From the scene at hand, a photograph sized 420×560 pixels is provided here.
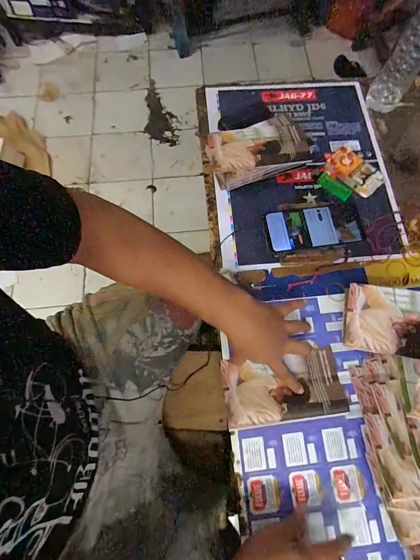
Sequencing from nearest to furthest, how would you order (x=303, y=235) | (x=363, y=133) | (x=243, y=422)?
(x=243, y=422)
(x=303, y=235)
(x=363, y=133)

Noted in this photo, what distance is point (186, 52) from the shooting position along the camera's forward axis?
1.80m

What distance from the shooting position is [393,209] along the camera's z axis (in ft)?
1.79

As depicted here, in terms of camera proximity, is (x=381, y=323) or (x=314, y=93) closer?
(x=381, y=323)

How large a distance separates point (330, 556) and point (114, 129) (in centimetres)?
181.5

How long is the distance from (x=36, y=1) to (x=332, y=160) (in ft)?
6.97

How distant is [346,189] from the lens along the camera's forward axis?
21.62 inches

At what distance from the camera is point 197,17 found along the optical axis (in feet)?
5.46

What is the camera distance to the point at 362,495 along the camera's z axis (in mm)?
393

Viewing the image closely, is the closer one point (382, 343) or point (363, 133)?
point (382, 343)

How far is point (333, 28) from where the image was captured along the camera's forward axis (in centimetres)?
161.2

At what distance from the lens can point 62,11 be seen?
5.709ft

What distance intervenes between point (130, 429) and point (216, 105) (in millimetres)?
650

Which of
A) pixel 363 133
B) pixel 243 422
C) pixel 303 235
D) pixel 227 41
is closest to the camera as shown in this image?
pixel 243 422

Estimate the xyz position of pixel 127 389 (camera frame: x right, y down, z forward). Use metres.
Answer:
(-0.121, 0.162, 0.440)

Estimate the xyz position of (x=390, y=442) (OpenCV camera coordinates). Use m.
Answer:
(0.243, 0.219, 0.384)

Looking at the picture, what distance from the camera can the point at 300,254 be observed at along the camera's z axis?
18.74 inches

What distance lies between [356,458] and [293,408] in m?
0.11

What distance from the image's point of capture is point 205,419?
1.699 feet

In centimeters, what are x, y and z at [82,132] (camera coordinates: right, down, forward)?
(-67.1, -77.4, 162.0)

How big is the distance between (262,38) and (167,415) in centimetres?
206.2

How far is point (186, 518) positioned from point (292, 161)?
0.60 metres

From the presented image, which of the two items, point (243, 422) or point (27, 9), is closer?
point (243, 422)
